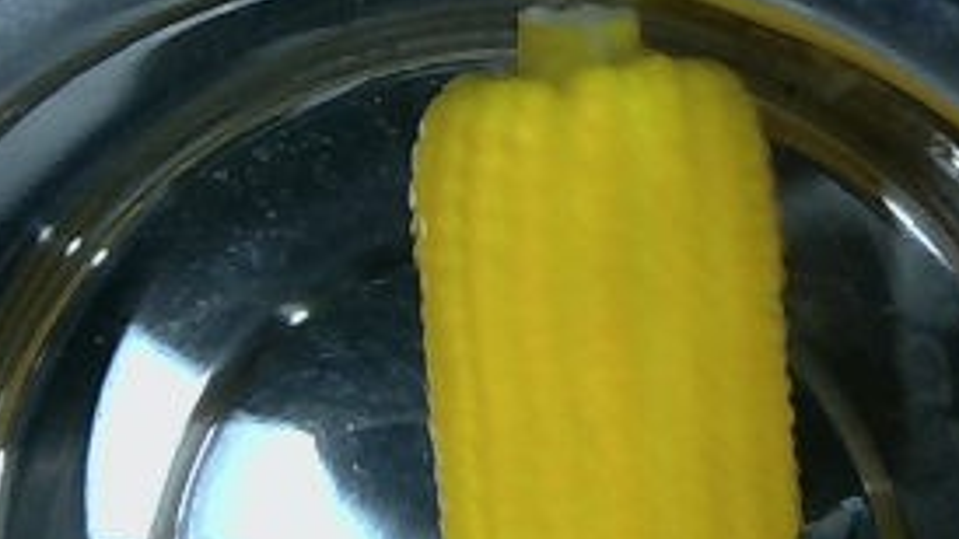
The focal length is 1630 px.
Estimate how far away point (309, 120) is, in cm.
27.2
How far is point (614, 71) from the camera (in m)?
0.228
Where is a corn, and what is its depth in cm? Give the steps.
Pixel: (617, 512)
Opposite edges: (442, 523), (798, 496)
Apparent span = sqrt((798 - 442)^2 + (523 - 496)^2) = 357 px
Real span: about 5.3 cm
Depth = focal length * real span / apparent span = 1630 * 5.3 / 357 = 24.2 cm
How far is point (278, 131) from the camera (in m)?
0.271
